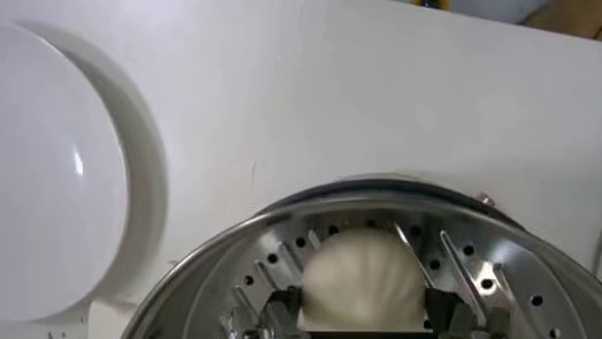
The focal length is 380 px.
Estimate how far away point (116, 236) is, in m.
0.388
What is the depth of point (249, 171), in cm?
39.4
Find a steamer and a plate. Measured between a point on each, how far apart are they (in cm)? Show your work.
Steamer: at (204, 306), depth ≈ 25.6 cm
Plate: at (30, 189), depth ≈ 41.8 cm
Offset in the image plane ≈ 27.1 cm
Depth offset = 41.8 − 25.6 = 16.2 cm
Total distance = √(offset in the image plane² + depth offset²) = √(27.1² + 16.2²) = 31.6 cm
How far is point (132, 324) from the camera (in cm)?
18.9
